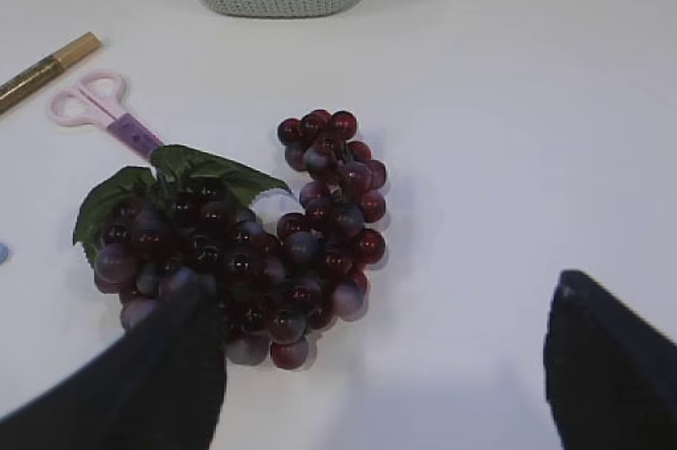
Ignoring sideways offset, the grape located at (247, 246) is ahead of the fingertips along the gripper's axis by 17 centimeters.
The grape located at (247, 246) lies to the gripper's left.
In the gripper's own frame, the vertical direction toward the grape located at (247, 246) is down.
